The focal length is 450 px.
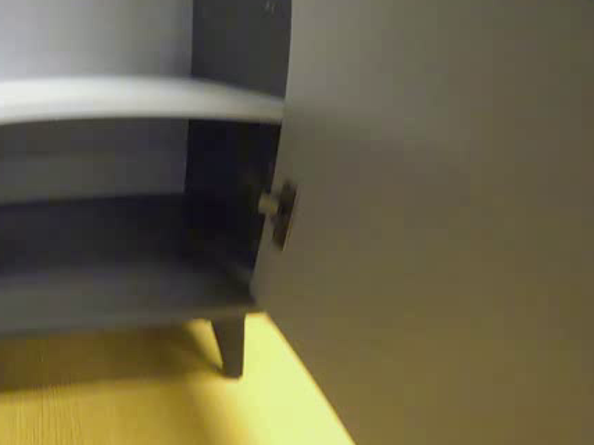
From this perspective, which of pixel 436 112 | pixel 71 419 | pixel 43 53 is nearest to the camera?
pixel 436 112

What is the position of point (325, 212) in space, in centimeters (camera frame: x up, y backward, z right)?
(0.8, -32.5, 2.0)

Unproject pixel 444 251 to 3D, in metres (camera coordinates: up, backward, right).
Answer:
(-0.012, -0.233, 0.079)

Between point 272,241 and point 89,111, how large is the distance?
0.19 meters

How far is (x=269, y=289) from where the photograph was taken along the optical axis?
15.71 inches

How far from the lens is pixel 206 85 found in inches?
18.49

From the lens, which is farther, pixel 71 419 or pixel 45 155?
pixel 45 155

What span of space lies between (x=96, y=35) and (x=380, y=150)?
1.432ft

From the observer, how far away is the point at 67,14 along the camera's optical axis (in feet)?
1.57

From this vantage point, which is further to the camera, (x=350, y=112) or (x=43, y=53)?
(x=43, y=53)

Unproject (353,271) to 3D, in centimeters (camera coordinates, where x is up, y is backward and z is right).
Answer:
(-3.4, -30.0, 3.7)

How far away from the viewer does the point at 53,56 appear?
0.49 metres

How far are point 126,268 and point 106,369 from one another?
12.9 centimetres

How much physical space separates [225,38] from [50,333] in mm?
394

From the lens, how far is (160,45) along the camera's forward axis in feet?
1.83

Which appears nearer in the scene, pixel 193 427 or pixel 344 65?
pixel 344 65

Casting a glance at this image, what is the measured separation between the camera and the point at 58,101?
0.28 metres

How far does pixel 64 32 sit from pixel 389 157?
456 mm

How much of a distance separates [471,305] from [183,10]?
53.3cm

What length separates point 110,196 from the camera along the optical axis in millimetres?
639

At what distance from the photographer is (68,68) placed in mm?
511

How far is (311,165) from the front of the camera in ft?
1.11

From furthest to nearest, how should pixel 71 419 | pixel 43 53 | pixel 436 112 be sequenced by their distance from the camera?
pixel 43 53 → pixel 71 419 → pixel 436 112
